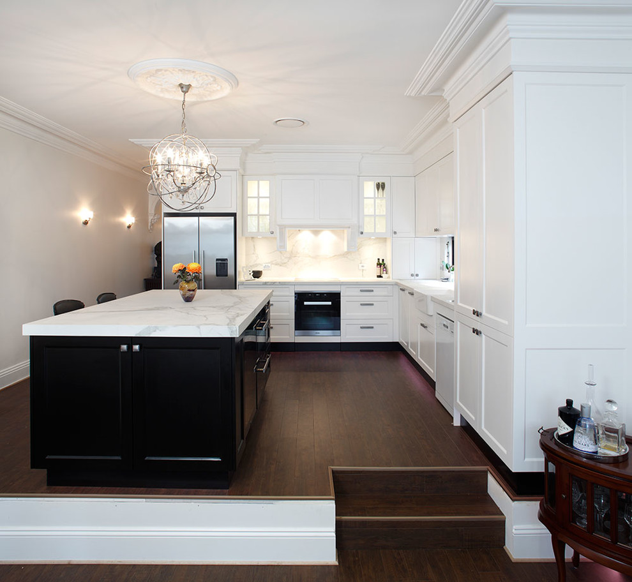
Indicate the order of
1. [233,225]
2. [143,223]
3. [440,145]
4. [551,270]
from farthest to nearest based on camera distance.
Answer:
[143,223]
[233,225]
[440,145]
[551,270]

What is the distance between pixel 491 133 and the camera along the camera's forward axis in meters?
2.53

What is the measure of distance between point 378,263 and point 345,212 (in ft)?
2.89

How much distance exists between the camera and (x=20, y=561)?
7.25 feet

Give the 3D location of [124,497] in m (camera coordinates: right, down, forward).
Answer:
(-0.99, 1.07, 2.29)

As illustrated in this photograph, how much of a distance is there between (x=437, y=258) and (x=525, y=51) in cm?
375

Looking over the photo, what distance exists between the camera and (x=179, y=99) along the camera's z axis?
3725mm

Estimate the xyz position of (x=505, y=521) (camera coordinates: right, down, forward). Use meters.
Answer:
(1.00, 1.22, 2.34)

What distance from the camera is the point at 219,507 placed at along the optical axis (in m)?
2.28

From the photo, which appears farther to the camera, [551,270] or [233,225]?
[233,225]

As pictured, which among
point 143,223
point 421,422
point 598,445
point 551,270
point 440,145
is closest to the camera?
point 598,445

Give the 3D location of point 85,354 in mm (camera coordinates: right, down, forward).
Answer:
(-1219, 336, 2348)

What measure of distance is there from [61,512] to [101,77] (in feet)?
9.71

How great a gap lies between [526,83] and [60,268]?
4.82m

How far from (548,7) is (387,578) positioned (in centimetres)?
284

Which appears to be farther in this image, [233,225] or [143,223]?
[143,223]

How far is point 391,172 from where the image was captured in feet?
19.2

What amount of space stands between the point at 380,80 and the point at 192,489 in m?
3.09

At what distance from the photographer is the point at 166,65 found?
3047 millimetres

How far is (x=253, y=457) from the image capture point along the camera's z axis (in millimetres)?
2762

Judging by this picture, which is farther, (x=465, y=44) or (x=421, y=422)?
(x=421, y=422)

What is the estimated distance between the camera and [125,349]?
7.64 ft

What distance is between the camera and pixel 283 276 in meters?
6.19
